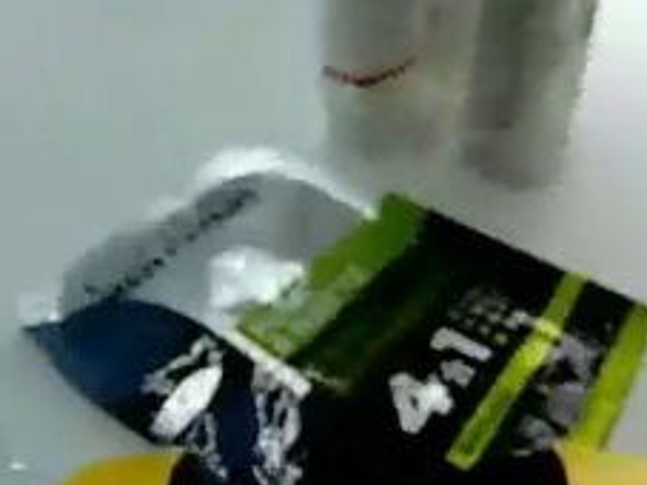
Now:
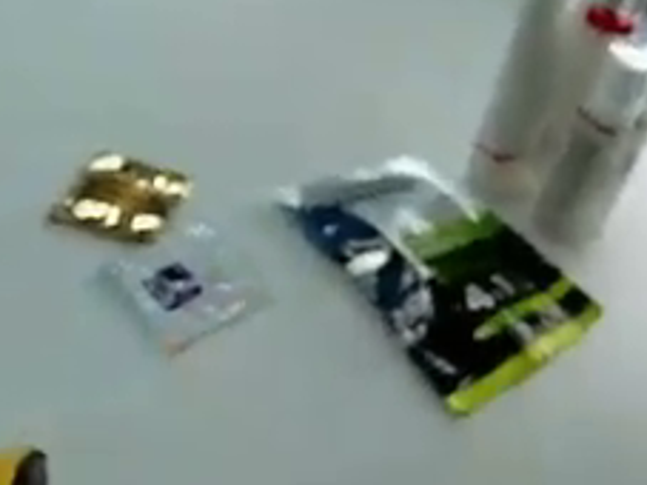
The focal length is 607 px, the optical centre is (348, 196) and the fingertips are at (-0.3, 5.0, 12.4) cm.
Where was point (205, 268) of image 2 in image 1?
out of view
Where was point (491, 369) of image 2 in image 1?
out of view
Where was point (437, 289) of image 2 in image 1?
[323, 413]
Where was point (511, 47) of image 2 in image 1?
out of view
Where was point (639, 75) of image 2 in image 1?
out of view
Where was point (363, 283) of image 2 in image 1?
[195, 448]
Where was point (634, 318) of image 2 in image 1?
out of view
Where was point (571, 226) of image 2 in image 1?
[526, 149]
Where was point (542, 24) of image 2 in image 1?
out of view
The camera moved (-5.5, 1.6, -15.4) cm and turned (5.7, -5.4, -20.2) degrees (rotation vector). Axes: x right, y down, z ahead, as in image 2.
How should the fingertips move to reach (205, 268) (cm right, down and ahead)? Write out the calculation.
Match in image 1: out of view, so can't triangulate
Depth ≈ 27.9 cm
Right of the camera ≈ -6.7 cm
Down from the camera ≈ 3.4 cm
Offset = (right, down, depth) − fingertips = (-6.7, 3.4, 27.9) − (-0.3, 5.0, 12.4) = (-6.4, -1.6, 15.5) cm
Would closing now pinch that exact spot? no
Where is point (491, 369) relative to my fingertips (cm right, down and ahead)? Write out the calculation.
Match in image 1: out of view, so can't triangulate
Depth ≈ 26.1 cm
Right of the camera ≈ 6.4 cm
Down from the camera ≈ 7.8 cm
Offset = (right, down, depth) − fingertips = (6.4, 7.8, 26.1) − (-0.3, 5.0, 12.4) = (6.7, 2.8, 13.7) cm
Would closing now pinch that exact spot? no
